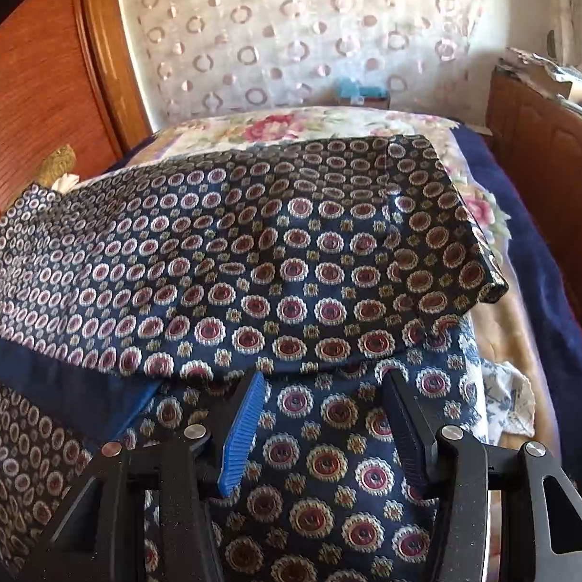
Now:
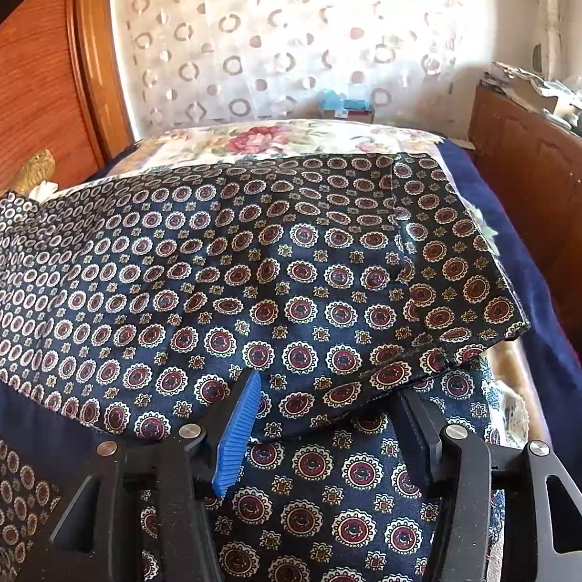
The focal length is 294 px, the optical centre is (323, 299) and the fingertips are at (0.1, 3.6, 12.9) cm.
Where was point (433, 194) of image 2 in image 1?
[423, 170]
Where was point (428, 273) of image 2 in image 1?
[413, 240]
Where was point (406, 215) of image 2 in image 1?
[397, 190]
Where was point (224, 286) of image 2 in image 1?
[231, 253]
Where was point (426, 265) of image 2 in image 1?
[411, 234]
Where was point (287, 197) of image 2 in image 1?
[288, 176]
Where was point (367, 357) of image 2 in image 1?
[352, 310]
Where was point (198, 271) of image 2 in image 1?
[208, 242]
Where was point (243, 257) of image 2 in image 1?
[247, 229]
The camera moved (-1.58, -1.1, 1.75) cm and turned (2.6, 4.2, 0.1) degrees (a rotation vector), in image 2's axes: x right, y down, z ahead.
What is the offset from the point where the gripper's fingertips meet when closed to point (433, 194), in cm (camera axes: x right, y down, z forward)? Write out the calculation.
Match in image 1: (423, 170)
Lens distortion: large, but it has little effect on this depth
With the camera's turn undone = (423, 170) rotated by (-2.6, -4.2, -0.1) degrees = (398, 188)
Disparity in x = 398 - 433 = -35 px
Pixels from centre = 398 - 323 = 75 px
Depth = (focal length * move right - pixels from centre * move ahead) / disparity = (294 * (-1.58) - 75 * 1.75) / (-35) = (-464.52 - 131.25) / (-35) = -595.77 / (-35) = 17.0 cm
Right of the camera ~ 7.0 cm
Down from the camera ~ -6.7 cm
From the fingertips = (right, down, depth) - fingertips = (7.0, -6.7, 17.0) - (0.1, 3.6, 12.9) = (6.9, -10.3, 4.1) cm
Between the fingers? no
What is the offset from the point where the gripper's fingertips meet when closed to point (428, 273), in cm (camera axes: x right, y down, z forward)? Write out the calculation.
Match in image 1: (413, 240)
Lens distortion: small
With the camera's turn undone = (413, 240) rotated by (-2.6, -4.2, -0.1) degrees = (389, 255)
Disparity in x = 389 - 428 = -39 px
Pixels from centre = 389 - 323 = 66 px
Depth = (focal length * move right - pixels from centre * move ahead) / disparity = (294 * (-1.58) - 66 * 1.75) / (-39) = (-464.52 - 115.5) / (-39) = -580.02 / (-39) = 14.9 cm
Right of the camera ~ 5.6 cm
Down from the camera ~ -1.4 cm
From the fingertips = (right, down, depth) - fingertips = (5.6, -1.4, 14.9) - (0.1, 3.6, 12.9) = (5.5, -5.0, 2.0) cm
Between the fingers? no
